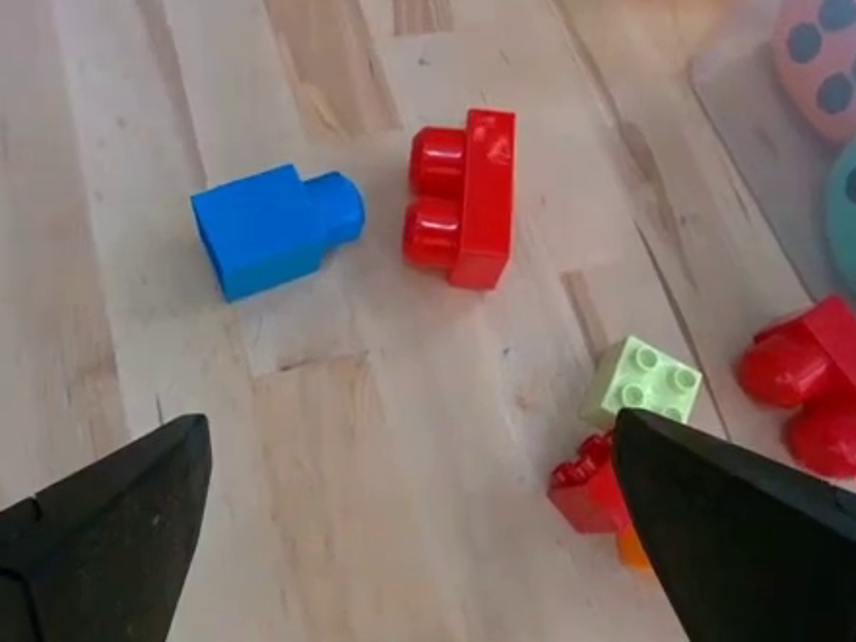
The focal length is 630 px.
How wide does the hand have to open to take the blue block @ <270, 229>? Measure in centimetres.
4.1 centimetres
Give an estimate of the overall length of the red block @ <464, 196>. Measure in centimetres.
6.5 centimetres
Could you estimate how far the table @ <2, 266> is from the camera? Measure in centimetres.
23.2 centimetres
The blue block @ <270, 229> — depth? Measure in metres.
0.217 metres
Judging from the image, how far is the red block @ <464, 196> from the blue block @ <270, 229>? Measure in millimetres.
72 millimetres
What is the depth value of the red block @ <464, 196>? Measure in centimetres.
23.2 centimetres
